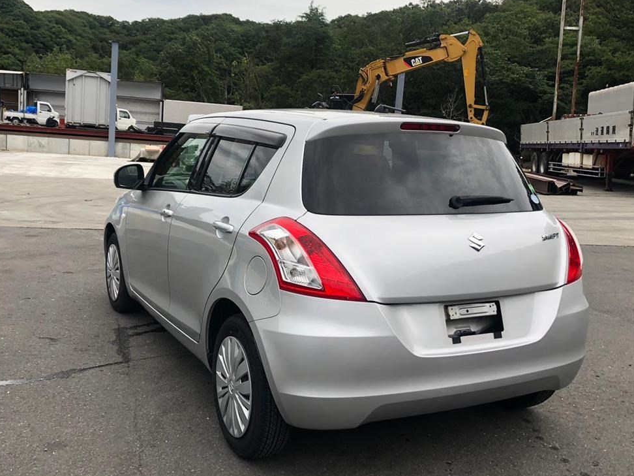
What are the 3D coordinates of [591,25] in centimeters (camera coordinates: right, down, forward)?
(1808, -1395, 4488)

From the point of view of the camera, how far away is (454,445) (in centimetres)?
353

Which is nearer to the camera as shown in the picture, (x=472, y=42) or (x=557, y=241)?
(x=557, y=241)

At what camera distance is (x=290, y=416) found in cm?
293

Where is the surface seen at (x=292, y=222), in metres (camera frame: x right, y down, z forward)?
(-0.11, -0.07, 3.04)

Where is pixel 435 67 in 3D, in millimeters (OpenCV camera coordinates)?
(9120, -13126, 52444)

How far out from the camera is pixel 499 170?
11.7ft

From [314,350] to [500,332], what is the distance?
90 cm

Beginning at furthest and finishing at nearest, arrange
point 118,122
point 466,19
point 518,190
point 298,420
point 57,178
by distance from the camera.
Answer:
point 466,19, point 118,122, point 57,178, point 518,190, point 298,420

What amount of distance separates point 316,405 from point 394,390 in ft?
1.10

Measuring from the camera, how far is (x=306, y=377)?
2841 mm

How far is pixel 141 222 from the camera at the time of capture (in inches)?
186

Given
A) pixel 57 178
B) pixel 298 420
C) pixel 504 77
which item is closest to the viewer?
pixel 298 420

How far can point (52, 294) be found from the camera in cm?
638

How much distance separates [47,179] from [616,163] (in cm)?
1729

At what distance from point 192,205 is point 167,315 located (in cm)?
76

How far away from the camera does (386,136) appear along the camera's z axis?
11.0 ft

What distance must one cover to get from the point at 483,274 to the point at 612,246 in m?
8.23

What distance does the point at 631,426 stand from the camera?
12.7ft

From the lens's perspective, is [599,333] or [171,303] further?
[599,333]

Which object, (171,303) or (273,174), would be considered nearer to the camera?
(273,174)

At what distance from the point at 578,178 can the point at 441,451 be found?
90.9 feet

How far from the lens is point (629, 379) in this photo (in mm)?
4634
